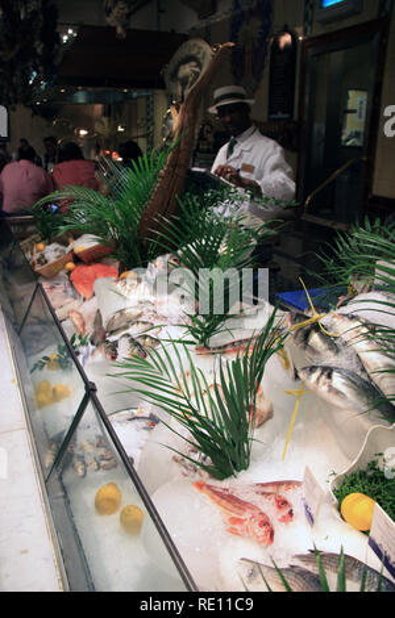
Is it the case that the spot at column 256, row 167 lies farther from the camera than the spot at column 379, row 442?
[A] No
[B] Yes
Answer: B
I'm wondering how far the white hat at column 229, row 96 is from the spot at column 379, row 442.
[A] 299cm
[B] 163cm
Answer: A
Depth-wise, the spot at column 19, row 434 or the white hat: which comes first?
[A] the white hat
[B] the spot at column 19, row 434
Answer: B
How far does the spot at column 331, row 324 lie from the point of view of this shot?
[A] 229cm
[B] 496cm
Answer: A
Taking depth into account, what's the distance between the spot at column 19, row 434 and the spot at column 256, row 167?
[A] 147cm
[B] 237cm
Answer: B
